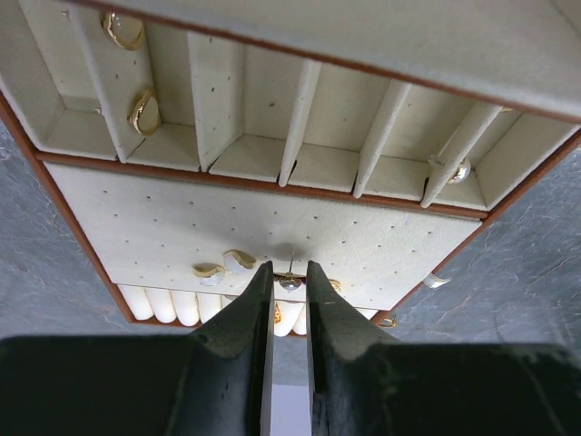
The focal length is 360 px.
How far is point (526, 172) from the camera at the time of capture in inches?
4.14

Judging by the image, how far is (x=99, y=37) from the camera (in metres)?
0.082

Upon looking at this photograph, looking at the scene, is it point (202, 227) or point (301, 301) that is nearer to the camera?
point (301, 301)

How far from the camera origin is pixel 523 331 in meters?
0.294

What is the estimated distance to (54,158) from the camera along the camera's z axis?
0.109 metres

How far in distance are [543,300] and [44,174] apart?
28.9 cm

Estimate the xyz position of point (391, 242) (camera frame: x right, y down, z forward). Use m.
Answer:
(0.037, 0.009, 0.137)

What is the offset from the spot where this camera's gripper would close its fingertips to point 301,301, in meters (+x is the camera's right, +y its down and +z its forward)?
(0.003, 0.003, -0.053)

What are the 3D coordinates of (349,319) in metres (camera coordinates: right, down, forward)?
(0.013, 0.023, 0.084)

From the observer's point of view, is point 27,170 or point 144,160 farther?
point 27,170

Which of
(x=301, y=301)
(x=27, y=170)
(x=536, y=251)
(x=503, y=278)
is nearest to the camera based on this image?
(x=301, y=301)

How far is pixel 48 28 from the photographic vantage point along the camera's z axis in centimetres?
9.2

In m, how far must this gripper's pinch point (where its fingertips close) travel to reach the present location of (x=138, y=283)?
0.083

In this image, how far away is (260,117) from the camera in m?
0.116

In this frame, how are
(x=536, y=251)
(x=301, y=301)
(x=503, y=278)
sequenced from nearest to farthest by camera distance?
1. (x=301, y=301)
2. (x=536, y=251)
3. (x=503, y=278)

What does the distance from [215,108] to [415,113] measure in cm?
6.1

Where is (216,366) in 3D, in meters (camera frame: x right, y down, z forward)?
(-0.007, 0.013, 0.033)

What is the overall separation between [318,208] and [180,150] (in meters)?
0.049

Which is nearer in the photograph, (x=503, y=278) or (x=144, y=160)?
(x=144, y=160)

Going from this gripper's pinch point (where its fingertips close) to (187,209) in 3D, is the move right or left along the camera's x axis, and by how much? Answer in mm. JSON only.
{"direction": "left", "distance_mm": 37}

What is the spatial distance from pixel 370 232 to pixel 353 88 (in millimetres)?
53

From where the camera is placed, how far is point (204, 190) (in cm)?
11.7

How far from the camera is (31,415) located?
0.099ft

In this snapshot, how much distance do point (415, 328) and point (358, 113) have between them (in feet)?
0.768

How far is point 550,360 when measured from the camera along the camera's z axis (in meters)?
0.034

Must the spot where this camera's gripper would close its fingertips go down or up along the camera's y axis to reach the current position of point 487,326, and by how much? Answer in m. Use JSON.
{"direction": "down", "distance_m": 0.068}

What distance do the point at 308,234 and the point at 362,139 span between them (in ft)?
0.133
